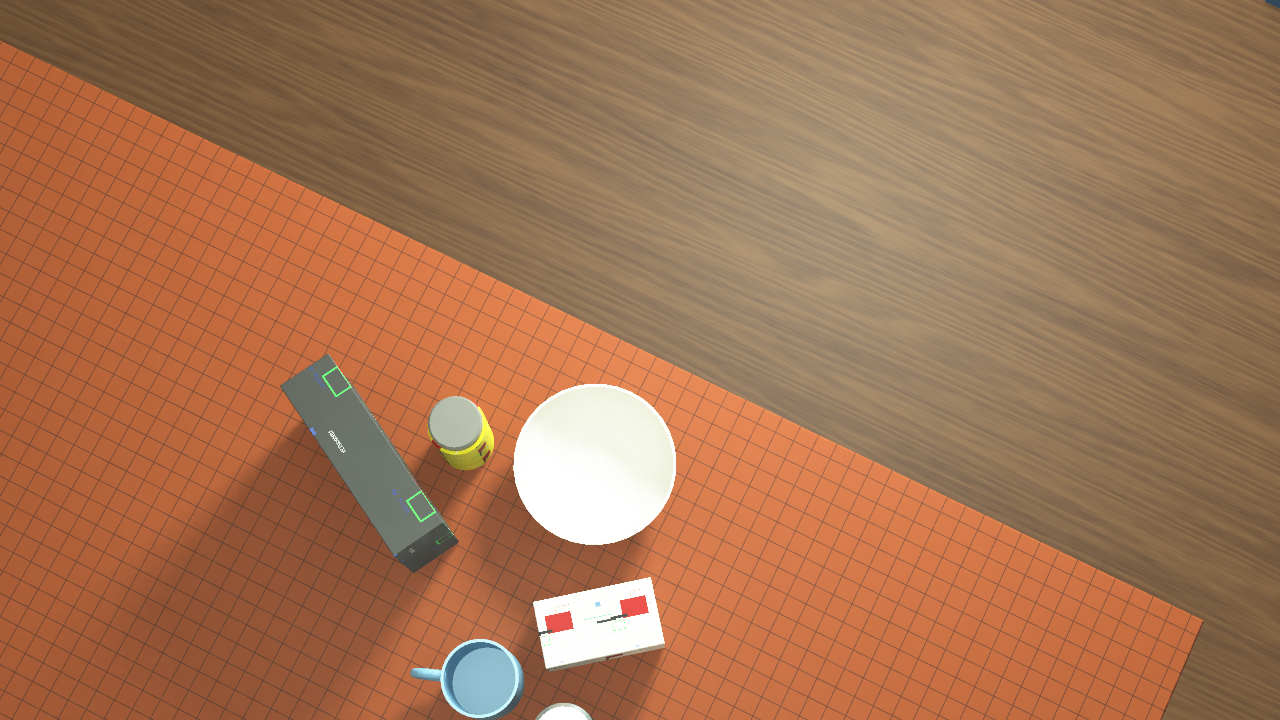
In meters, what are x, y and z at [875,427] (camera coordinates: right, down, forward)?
(0.350, 0.100, 2.877)

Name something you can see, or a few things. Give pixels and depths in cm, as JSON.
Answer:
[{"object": "bowl", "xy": [594, 464], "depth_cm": 210.8}, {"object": "jar", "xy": [460, 433], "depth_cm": 198.8}]

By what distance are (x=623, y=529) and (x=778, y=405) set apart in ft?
2.81

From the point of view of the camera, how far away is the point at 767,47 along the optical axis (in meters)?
3.00

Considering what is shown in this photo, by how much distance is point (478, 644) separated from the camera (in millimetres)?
2012

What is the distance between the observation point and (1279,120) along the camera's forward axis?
2.97m

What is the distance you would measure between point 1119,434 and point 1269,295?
1.043 ft

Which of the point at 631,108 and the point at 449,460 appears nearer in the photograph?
the point at 449,460

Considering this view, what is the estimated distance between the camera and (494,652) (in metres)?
2.07

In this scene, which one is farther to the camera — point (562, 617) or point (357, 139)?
point (357, 139)

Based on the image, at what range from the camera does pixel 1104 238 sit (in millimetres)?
2936

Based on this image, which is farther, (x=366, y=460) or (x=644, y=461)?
(x=644, y=461)

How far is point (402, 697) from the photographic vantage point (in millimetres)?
2061

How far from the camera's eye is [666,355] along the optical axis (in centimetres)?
290.3

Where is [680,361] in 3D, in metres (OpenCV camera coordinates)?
(0.061, 0.002, 2.900)

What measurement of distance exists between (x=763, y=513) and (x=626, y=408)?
188mm

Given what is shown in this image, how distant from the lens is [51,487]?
2111 mm

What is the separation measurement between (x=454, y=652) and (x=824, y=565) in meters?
0.41
